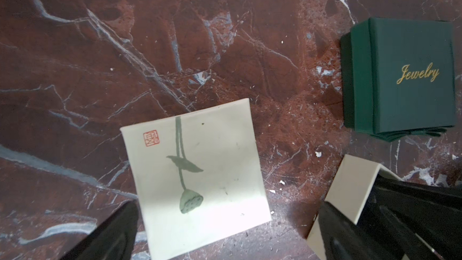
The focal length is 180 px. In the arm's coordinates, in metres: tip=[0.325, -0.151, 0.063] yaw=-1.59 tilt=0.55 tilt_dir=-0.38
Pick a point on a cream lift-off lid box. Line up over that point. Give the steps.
Cream lift-off lid box: pixel (194, 157)
Spot straight below the gripper: (220, 189)
Error right in the image ≈ -0.018 m
Error up in the image ≈ 0.022 m
Image right, in the arm's axes = (cos(yaw), sin(yaw)) = (cos(-1.59), sin(-1.59)) = (-0.019, -1.000)
Image up, in the arm's axes = (-sin(yaw), cos(yaw)) = (1.000, -0.019)
Move = error right * image right + error up * image up = -0.018 * (-0.019, -1.000) + 0.022 * (1.000, -0.019) = (0.022, 0.018) m
Target = tip + move = (0.325, -0.151) + (0.022, 0.018) = (0.347, -0.133) m
Distance to move = sqrt(0.022^2 + 0.018^2) = 0.028 m
Lined up already (within 0.02 m)? 0.028 >= 0.02, so no
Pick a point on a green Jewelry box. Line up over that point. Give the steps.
Green Jewelry box: pixel (396, 54)
Spot straight below the gripper: (220, 189)
Error right in the image ≈ 0.136 m
Error up in the image ≈ 0.093 m
Image right, in the arm's axes = (cos(yaw), sin(yaw)) = (cos(-1.59), sin(-1.59)) = (-0.019, -1.000)
Image up, in the arm's axes = (-sin(yaw), cos(yaw)) = (1.000, -0.019)
Move = error right * image right + error up * image up = 0.136 * (-0.019, -1.000) + 0.093 * (1.000, -0.019) = (0.090, -0.138) m
Target = tip + move = (0.325, -0.151) + (0.090, -0.138) = (0.415, -0.289) m
Distance to move = sqrt(0.090^2 + (-0.138)^2) = 0.165 m
Lined up already (within 0.02 m)? 0.165 >= 0.02, so no
